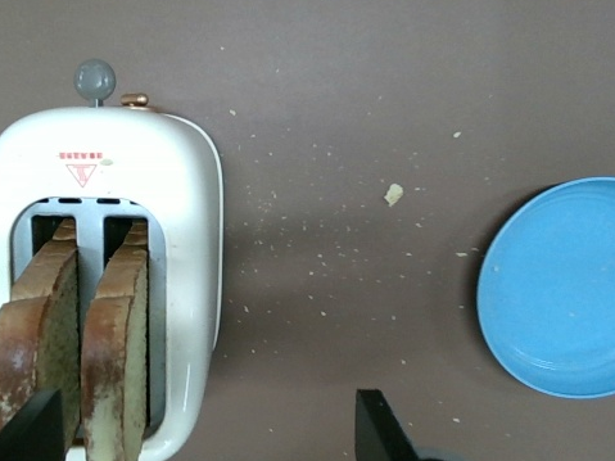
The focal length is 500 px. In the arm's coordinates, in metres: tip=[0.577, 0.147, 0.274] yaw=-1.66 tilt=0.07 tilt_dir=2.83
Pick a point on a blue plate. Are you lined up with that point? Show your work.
Blue plate: pixel (571, 290)
Going straight down, the gripper lands at: (235, 231)
Offset right in the image: about 0.304 m
Offset up in the image: about -0.058 m
Image right, in the arm's axes = (cos(yaw), sin(yaw)) = (cos(-1.66), sin(-1.66)) = (-0.089, -0.996)
Image up, in the arm's axes = (-sin(yaw), cos(yaw)) = (0.996, -0.089)
Move = offset right * image right + offset up * image up = 0.304 * (-0.089, -0.996) + (-0.058) * (0.996, -0.089) = (-0.085, -0.298) m
Goal = tip + move = (0.577, 0.147) + (-0.085, -0.298) = (0.492, -0.151) m
Distance to move = sqrt((-0.085)^2 + (-0.298)^2) = 0.310 m
Lined up (within 0.02 m)? 0.310 >= 0.02, so no
